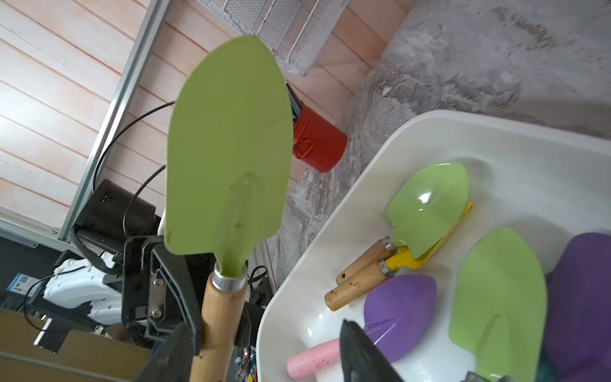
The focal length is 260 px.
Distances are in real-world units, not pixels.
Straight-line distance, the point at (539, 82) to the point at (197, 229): 0.340m.
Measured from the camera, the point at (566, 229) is 0.219m away.
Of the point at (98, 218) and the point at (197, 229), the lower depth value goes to the point at (197, 229).
